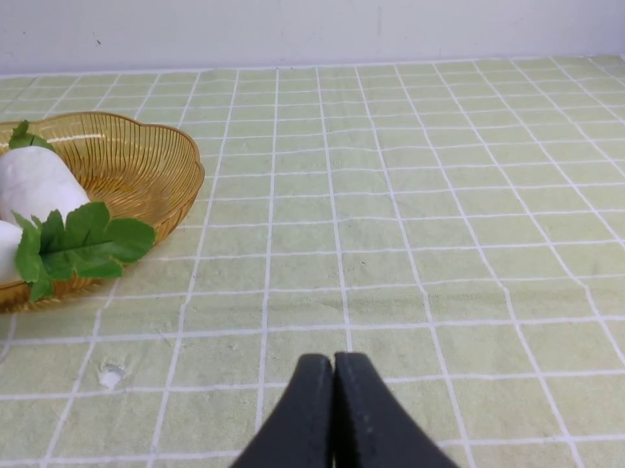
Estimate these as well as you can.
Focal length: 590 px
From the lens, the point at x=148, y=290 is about 0.379m away.
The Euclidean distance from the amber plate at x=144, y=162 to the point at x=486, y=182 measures 0.281m.
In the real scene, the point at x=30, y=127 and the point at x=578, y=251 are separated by 0.435m, point to point.
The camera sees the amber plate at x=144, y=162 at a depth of 0.484m.
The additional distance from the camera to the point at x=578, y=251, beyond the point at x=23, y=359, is 0.074m.
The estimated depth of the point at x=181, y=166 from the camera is 0.459m.
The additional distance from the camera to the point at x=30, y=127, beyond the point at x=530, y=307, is 0.136m.
